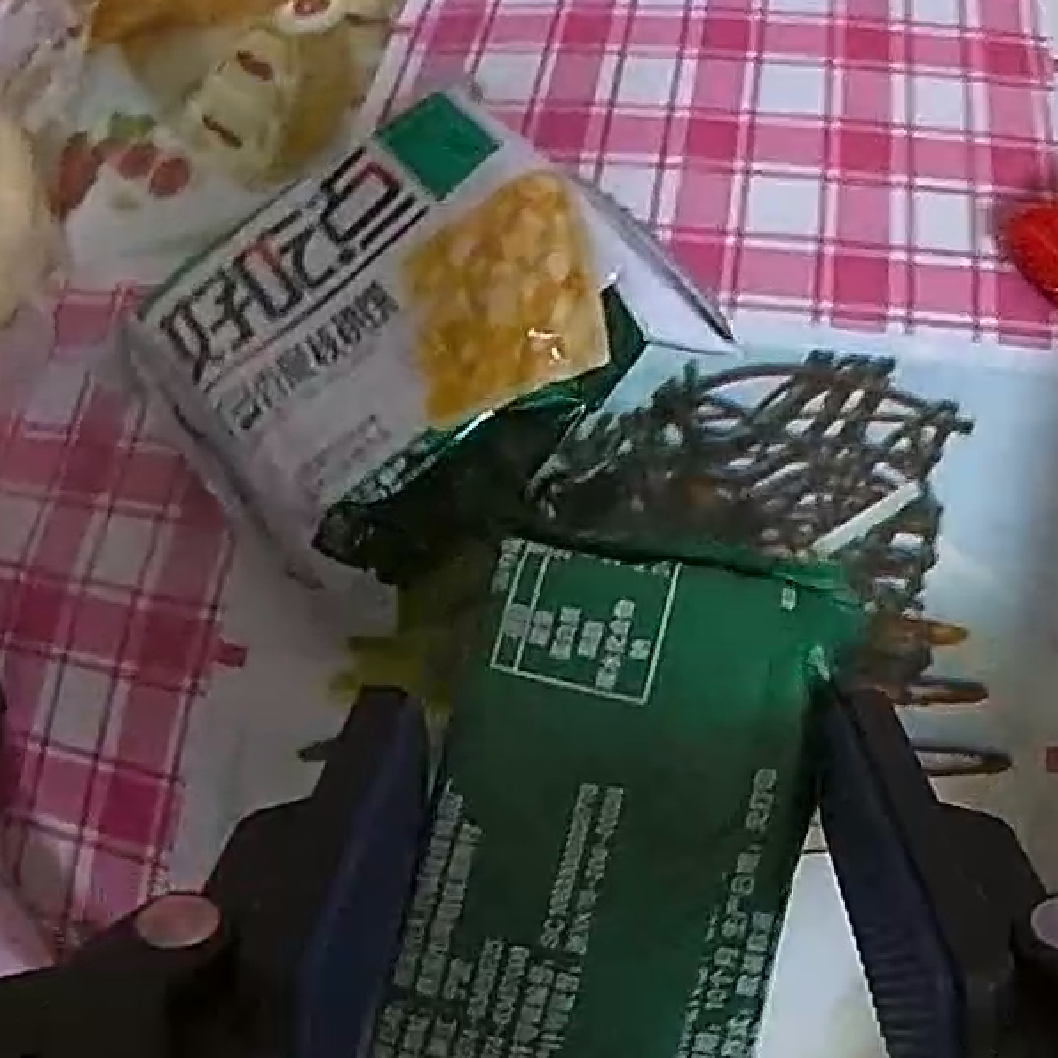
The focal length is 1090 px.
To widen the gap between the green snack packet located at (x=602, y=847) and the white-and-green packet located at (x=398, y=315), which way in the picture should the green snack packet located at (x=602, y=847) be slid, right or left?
right
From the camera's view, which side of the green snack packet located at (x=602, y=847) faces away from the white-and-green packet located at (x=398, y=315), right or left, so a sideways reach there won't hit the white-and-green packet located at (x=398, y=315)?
right
